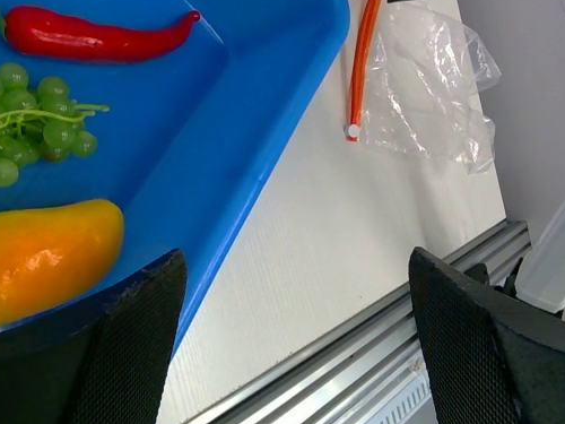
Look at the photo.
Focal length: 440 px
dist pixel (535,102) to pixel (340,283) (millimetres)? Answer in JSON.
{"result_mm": 523}
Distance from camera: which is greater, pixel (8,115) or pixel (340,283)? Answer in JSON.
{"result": "pixel (340,283)"}
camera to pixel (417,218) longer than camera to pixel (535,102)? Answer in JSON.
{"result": false}
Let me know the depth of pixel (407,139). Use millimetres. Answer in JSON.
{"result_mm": 599}
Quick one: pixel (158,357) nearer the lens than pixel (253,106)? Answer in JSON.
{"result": true}
